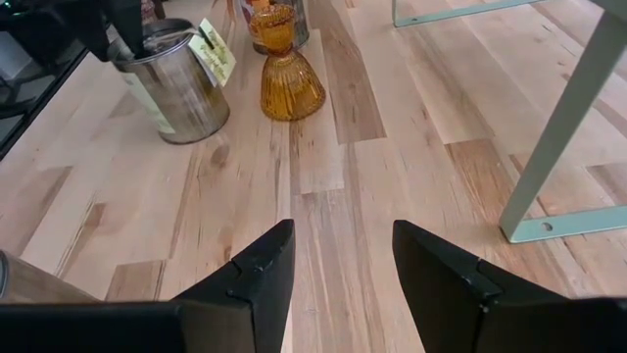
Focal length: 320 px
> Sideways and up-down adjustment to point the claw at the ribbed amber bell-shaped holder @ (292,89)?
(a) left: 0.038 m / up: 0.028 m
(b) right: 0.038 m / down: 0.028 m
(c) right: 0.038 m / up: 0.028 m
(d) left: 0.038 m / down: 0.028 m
a
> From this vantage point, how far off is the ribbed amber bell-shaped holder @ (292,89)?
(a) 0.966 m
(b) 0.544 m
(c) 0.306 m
c
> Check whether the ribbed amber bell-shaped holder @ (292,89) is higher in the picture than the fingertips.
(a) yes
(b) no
a
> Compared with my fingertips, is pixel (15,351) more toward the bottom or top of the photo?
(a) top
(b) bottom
b
